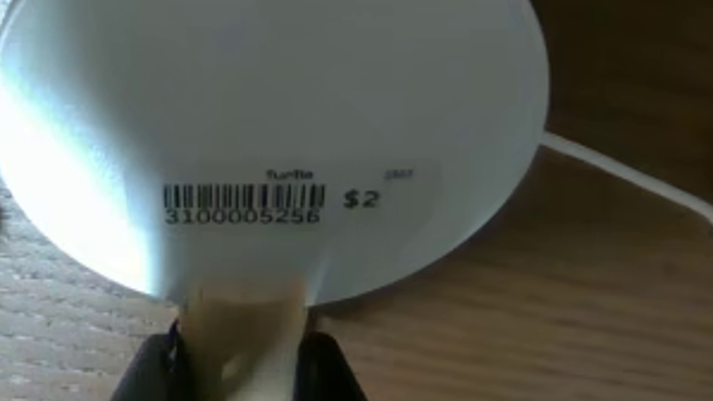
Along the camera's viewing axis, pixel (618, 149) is 9.0 cm out.
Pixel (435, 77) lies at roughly 7.2 cm from the camera.
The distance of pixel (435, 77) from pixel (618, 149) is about 2.8 cm.
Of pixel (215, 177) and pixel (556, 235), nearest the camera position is pixel (215, 177).
